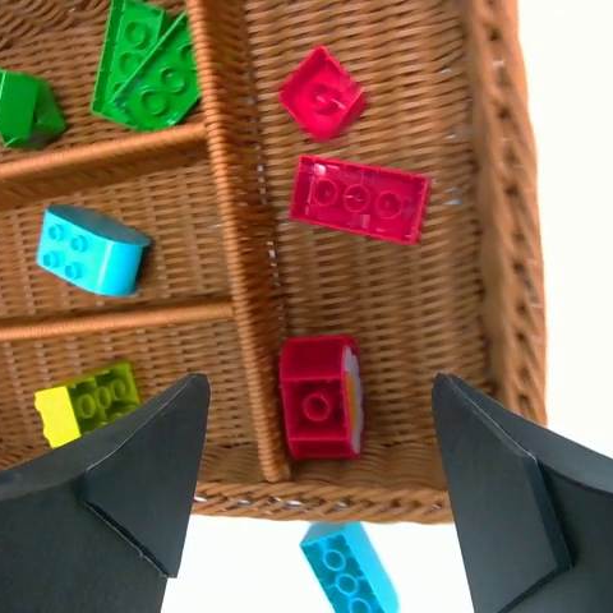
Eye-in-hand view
Operator: how far do the fingers have to go forward to get to the cyan brick located at (93, 249)
A: 12.4 cm B: 7.3 cm
Robot: A
Operator: Measure the sideways offset of the tray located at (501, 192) from the jaws.
A: right: 7.0 cm B: left: 7.0 cm
Robot: A
Operator: Would a move to the left bring the gripper in line with the yellow-green brick located at (91, 400)?
A: Yes B: No
Robot: A
Operator: Left/right offset of the cyan brick located at (93, 249) with respect to the end effector?
A: left: 12.3 cm B: right: 12.3 cm
Robot: A
